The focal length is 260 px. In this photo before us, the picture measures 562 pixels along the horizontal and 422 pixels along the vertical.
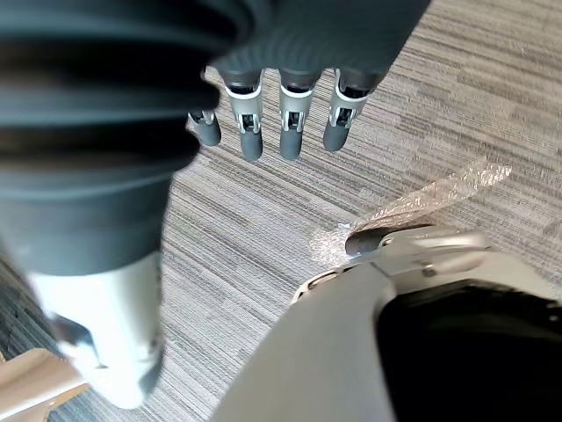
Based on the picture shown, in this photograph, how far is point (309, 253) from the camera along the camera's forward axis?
2.011ft

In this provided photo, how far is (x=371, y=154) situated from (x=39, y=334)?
1.21m

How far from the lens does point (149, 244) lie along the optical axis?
7.3 centimetres

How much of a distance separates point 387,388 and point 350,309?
4.3 cm

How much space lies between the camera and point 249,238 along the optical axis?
2.177 feet

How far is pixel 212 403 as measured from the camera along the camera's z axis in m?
0.72

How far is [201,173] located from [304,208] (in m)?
0.30

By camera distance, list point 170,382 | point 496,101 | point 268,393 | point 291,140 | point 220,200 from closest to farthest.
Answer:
1. point 268,393
2. point 291,140
3. point 496,101
4. point 220,200
5. point 170,382

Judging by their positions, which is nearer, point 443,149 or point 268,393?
point 268,393

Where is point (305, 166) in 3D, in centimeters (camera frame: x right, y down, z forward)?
(7.2, -12.6, 60.8)

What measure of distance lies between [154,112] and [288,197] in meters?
0.58

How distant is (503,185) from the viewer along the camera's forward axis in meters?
0.48

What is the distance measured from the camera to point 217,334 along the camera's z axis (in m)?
0.71

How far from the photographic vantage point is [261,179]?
64.8 cm

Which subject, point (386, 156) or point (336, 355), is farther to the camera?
point (386, 156)

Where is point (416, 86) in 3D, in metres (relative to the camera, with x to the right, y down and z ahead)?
(0.283, -0.267, 0.525)

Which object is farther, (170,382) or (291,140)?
(170,382)

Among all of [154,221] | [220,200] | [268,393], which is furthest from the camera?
[220,200]

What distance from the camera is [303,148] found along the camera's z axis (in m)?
0.61

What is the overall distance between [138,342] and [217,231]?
61.0 centimetres

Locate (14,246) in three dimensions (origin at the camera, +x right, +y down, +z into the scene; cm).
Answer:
(-6.2, 0.6, 6.3)

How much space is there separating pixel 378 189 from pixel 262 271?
329 millimetres

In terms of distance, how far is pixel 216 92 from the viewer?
0.203 feet
